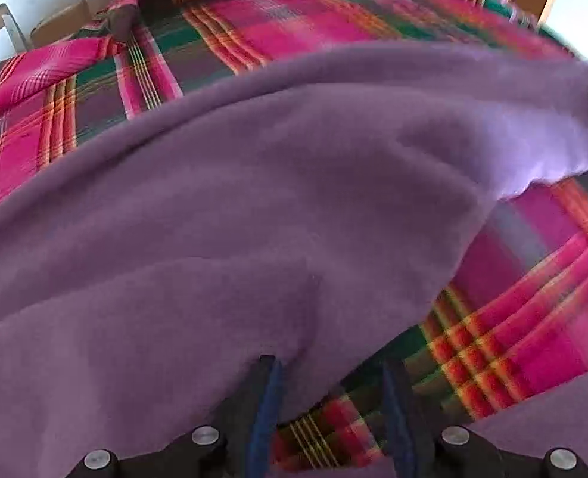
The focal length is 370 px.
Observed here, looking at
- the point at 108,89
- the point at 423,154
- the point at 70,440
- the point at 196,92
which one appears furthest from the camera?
the point at 108,89

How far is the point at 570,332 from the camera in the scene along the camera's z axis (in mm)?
128

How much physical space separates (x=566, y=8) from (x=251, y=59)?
1.439 meters

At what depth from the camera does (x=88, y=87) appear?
0.238 meters

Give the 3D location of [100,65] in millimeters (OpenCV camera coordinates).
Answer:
(-169, -152, 259)

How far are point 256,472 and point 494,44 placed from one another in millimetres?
376

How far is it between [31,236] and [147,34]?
23.6cm

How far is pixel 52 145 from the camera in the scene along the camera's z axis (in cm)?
20.1

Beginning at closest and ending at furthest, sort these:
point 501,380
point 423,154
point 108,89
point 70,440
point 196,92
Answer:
1. point 70,440
2. point 501,380
3. point 423,154
4. point 196,92
5. point 108,89

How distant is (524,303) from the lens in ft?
0.452

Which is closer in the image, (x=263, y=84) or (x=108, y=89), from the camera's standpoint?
(x=263, y=84)

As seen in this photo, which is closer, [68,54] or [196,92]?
[196,92]

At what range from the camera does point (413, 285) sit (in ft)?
0.428

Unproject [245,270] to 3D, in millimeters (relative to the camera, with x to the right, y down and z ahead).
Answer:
(-17, 11, 128)

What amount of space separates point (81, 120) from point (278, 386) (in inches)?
8.72

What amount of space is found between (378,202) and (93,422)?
0.133 m

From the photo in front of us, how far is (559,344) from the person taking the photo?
12.6 cm

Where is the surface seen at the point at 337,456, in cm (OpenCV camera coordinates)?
(1.4, 7.4, 10.8)

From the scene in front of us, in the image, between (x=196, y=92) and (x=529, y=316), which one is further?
(x=196, y=92)

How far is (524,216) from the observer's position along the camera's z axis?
0.538 feet

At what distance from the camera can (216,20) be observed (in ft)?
0.943

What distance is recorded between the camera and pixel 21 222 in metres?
0.149

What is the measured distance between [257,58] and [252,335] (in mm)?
202
